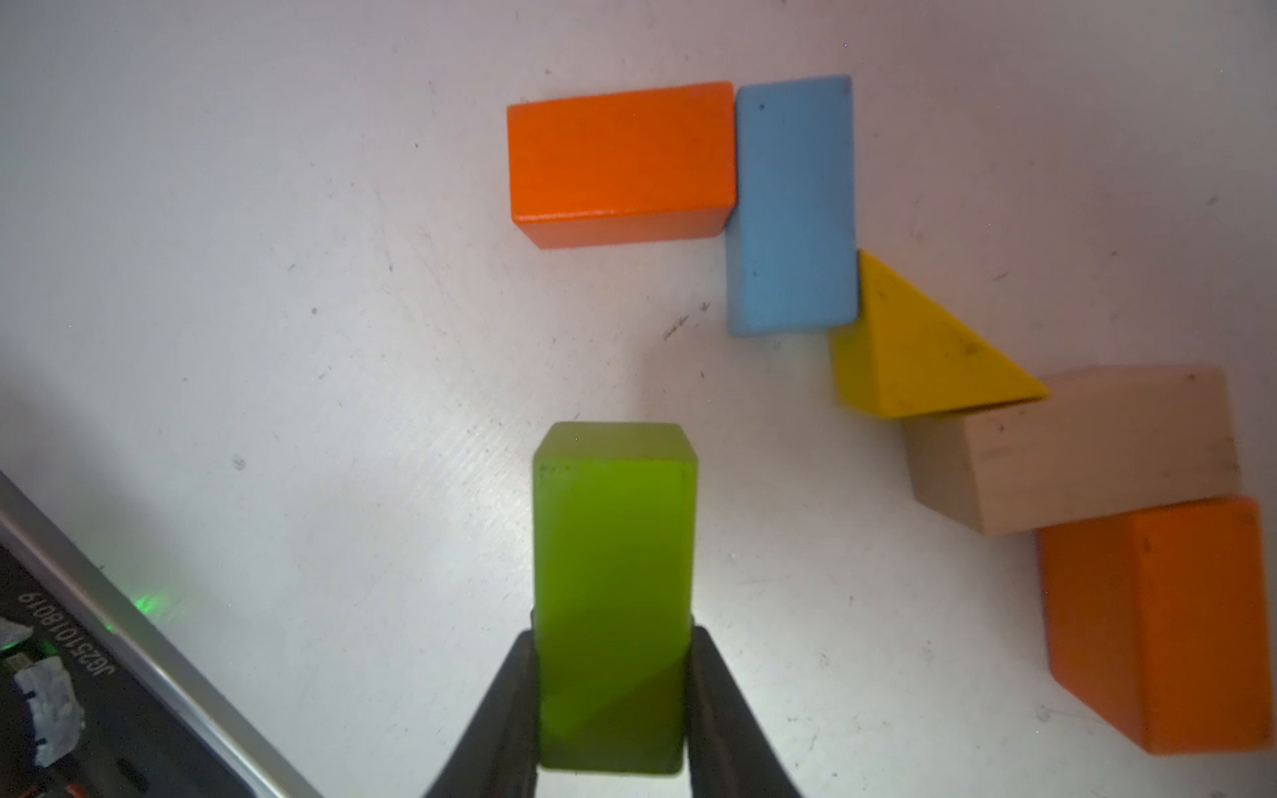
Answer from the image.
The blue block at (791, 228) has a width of 2.9 centimetres.
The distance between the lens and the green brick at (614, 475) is 7.6 centimetres.
